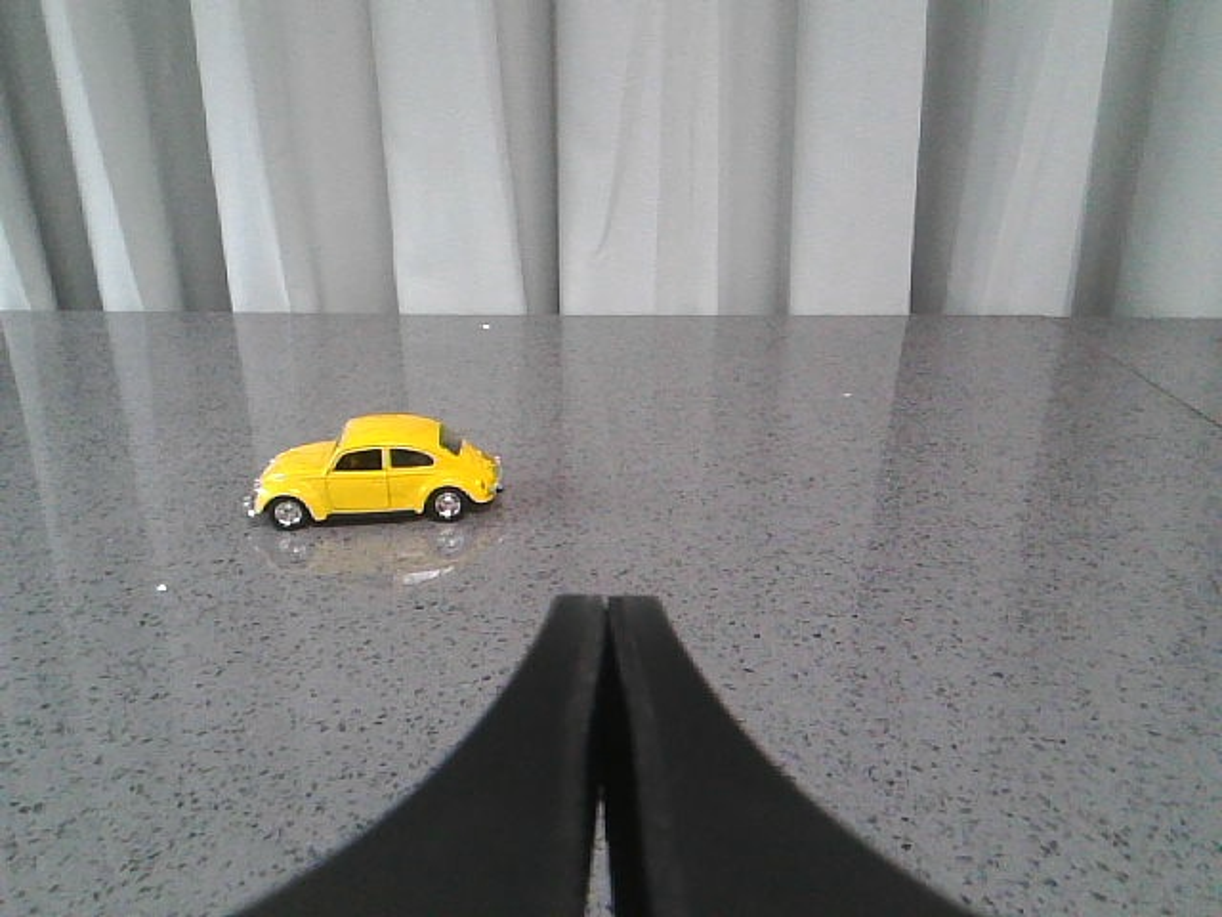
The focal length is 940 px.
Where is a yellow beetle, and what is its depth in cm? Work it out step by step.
Pixel: (392, 463)
Endpoints: (262, 474), (499, 463)
Size in pixels = sqrt((499 - 262)**2 + (474 - 463)**2) = 237 px
True size ~ 10.4 cm
Distance = focal length * true size / size in pixels = 940 * 10.4 / 237 = 41.2 cm
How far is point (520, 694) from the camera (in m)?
0.088
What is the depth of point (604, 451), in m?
0.495
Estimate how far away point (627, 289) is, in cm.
74.2
